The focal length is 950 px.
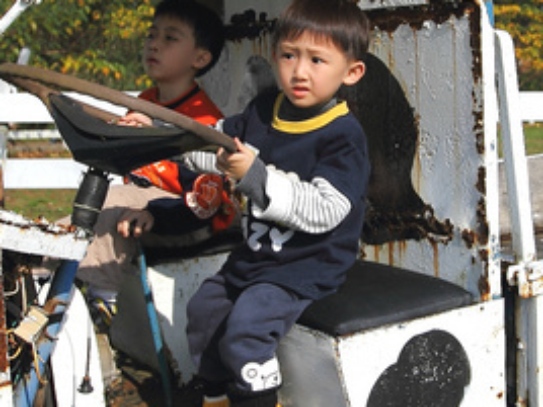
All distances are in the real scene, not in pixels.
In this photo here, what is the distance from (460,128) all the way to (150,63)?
46.4 inches

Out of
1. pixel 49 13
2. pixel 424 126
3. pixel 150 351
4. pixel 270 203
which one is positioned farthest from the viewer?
pixel 49 13

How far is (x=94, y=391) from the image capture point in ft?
8.51

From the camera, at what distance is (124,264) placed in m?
3.09

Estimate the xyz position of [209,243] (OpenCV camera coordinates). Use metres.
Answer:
(-0.20, 0.13, 3.21)

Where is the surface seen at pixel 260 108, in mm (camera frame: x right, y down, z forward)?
(-32, -283, 2825)

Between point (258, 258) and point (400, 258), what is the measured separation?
24.2 inches

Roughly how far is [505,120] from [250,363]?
949mm

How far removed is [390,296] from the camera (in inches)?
99.5

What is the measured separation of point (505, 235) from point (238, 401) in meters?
1.91

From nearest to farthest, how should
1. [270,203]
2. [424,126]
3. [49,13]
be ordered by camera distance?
[270,203], [424,126], [49,13]

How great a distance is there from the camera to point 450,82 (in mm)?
2684

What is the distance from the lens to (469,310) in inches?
98.6

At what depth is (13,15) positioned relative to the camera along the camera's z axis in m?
1.79

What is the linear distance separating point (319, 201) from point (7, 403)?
2.83 feet

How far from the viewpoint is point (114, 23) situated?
432 inches

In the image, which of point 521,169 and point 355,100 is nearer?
point 521,169

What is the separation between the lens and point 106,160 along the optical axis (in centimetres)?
207

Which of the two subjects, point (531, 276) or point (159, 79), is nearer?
point (531, 276)

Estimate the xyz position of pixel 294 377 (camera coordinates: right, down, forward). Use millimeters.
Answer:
(64, 458, 2541)

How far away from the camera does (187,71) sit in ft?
11.0

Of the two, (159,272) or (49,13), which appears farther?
(49,13)

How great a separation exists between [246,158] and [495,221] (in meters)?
0.82
